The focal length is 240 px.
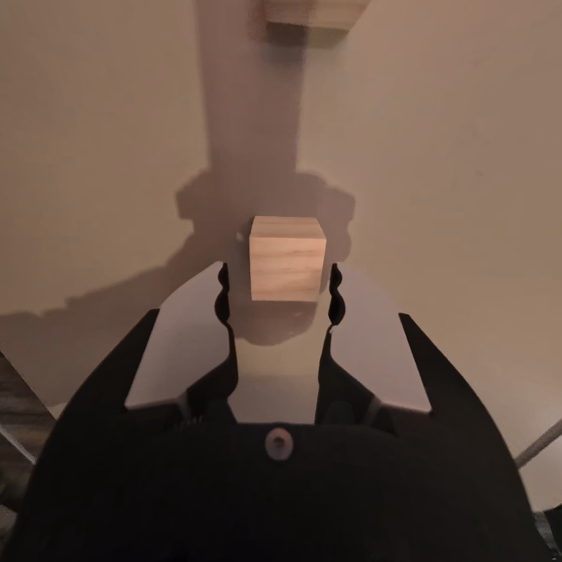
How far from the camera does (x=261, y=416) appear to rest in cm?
26.2

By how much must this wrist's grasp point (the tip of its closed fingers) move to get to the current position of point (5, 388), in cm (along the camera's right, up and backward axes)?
(-160.7, -63.7, -123.2)

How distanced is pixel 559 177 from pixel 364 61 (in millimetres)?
135

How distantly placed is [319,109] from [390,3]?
4.7 centimetres

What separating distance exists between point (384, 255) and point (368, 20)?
0.12m

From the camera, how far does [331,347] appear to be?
0.08m

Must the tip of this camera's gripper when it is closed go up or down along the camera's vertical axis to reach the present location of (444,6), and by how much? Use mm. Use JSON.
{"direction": "up", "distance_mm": 110}

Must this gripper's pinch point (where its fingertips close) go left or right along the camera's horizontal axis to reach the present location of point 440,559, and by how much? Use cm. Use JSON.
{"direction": "right", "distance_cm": 2.4}

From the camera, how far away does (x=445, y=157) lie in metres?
0.13

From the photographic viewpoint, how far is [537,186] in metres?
0.14

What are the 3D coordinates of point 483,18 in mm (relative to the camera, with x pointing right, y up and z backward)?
(90, 117, -105)

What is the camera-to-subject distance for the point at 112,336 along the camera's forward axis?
7.76 inches

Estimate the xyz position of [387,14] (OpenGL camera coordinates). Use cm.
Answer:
(4.7, 11.7, -10.4)

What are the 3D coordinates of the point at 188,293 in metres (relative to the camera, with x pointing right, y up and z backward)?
(-0.039, -0.005, -0.099)

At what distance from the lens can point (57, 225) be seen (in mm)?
149

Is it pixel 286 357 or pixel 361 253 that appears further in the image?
pixel 286 357

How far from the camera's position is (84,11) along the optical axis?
0.334 feet

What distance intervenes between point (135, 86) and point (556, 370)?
40.1 centimetres

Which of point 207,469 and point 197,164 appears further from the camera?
point 197,164

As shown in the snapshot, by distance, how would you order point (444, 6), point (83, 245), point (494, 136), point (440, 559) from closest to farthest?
1. point (440, 559)
2. point (444, 6)
3. point (494, 136)
4. point (83, 245)

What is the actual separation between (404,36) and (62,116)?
17.1 centimetres

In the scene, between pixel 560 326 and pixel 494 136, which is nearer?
pixel 494 136

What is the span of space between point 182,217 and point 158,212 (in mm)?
14

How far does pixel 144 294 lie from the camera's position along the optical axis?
0.18 meters

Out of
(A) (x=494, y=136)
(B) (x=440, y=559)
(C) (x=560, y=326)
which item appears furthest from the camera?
(C) (x=560, y=326)

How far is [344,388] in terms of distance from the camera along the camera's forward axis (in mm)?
68

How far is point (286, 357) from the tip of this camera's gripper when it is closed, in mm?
106
